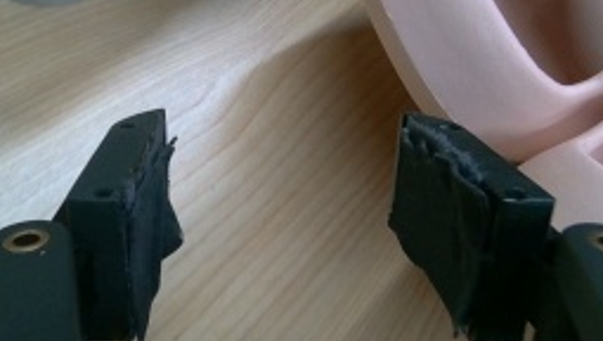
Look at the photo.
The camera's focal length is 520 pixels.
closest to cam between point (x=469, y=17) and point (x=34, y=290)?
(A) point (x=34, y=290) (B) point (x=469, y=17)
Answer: (A) point (x=34, y=290)
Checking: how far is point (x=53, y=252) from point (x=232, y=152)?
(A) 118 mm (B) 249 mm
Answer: (A) 118 mm
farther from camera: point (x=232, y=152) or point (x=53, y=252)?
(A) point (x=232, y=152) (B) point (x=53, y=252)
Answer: (A) point (x=232, y=152)
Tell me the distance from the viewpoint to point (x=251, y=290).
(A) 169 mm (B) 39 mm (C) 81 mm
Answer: (A) 169 mm
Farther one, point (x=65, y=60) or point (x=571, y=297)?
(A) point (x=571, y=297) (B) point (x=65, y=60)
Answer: (B) point (x=65, y=60)
